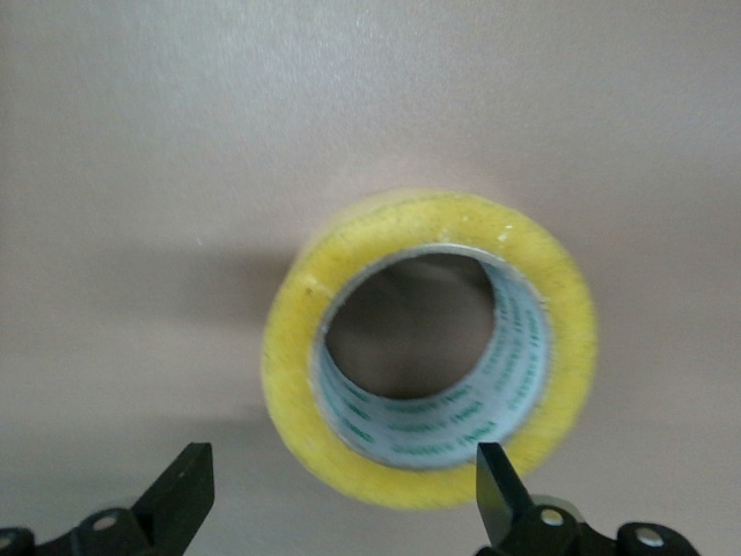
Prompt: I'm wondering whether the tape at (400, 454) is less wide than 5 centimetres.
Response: no

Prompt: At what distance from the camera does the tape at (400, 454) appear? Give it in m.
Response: About 0.154 metres.

